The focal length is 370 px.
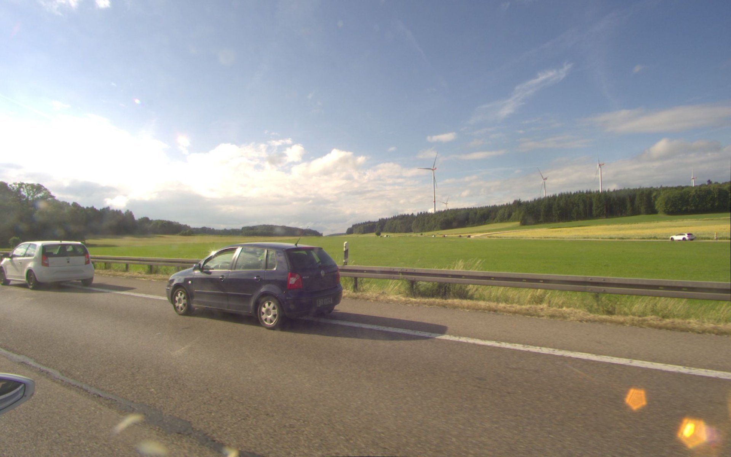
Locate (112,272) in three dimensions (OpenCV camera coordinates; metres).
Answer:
(-11.04, 1.56, 16.25)

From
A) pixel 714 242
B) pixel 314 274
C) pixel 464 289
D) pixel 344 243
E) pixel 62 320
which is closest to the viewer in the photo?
pixel 314 274

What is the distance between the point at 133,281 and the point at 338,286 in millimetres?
10257

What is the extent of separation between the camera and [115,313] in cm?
763

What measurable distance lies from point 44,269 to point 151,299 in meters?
4.68

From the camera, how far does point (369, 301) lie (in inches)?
362

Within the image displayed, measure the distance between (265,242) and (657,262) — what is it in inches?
1863

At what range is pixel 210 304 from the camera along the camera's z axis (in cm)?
706

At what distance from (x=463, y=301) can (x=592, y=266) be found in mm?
35631

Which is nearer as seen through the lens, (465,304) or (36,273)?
(465,304)

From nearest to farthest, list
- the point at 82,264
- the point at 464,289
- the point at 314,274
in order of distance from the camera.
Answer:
1. the point at 314,274
2. the point at 464,289
3. the point at 82,264

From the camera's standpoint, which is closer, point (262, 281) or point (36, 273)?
point (262, 281)

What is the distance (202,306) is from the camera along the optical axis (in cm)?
724

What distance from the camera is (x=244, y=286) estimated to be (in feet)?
21.5

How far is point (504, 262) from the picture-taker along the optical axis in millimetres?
44897

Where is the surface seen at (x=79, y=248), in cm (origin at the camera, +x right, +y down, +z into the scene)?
(-983, 45, 1282)

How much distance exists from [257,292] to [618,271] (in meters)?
35.2

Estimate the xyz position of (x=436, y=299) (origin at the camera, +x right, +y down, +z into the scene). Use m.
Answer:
(1.72, 1.50, 9.07)

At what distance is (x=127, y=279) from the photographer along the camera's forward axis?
46.5 feet

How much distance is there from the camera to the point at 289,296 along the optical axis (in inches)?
241

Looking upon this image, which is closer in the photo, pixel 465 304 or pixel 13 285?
pixel 465 304

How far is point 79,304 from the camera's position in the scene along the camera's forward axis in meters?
8.64

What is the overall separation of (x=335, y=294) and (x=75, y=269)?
10.3m
